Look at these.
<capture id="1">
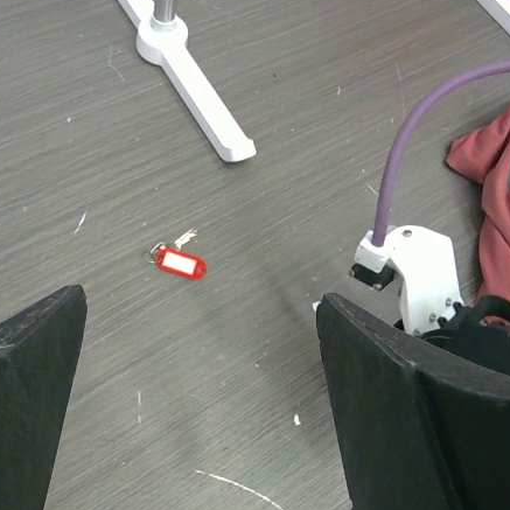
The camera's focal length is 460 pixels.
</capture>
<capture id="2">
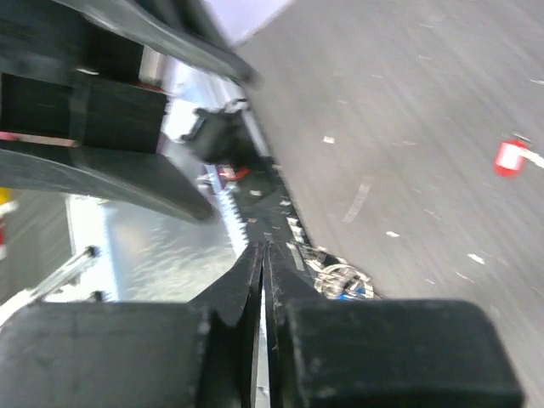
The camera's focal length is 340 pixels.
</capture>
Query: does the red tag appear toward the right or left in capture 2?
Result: right
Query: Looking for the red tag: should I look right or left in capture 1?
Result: left
